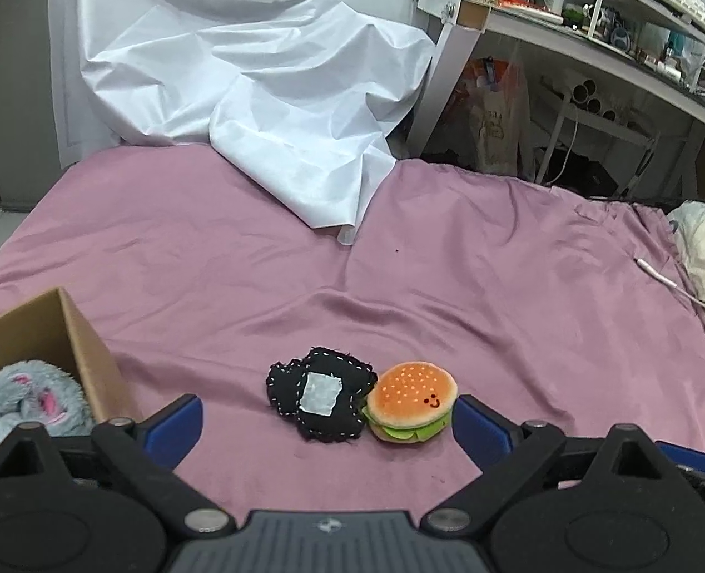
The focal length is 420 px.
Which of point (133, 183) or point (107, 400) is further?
point (133, 183)

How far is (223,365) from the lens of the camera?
26.3 cm

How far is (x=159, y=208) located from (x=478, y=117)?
0.666m

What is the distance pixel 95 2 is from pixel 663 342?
84.7cm

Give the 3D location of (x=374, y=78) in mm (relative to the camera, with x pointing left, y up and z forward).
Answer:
(-36, 313, 569)

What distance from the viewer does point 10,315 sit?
0.170 meters

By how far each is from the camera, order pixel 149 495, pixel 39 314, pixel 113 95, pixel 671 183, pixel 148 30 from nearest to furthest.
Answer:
1. pixel 149 495
2. pixel 39 314
3. pixel 113 95
4. pixel 148 30
5. pixel 671 183

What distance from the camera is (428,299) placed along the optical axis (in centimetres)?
33.7

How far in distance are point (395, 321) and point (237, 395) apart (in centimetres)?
13.2

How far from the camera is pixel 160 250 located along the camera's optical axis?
1.139ft

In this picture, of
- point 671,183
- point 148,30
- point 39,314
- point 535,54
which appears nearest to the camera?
point 39,314

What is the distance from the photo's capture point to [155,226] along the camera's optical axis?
372mm

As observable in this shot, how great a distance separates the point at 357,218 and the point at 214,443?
24.6cm

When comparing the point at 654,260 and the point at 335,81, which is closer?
the point at 654,260

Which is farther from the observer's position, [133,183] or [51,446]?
[133,183]

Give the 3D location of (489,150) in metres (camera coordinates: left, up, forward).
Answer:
(-0.293, 0.288, 0.813)

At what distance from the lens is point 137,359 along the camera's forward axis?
255mm

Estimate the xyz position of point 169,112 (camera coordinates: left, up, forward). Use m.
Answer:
(0.250, 0.244, 0.499)

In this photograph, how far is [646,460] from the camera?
0.070m

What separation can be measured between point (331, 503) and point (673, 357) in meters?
0.365

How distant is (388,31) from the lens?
0.551m

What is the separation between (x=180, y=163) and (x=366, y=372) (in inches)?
14.03

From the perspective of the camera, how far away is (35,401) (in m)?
0.170
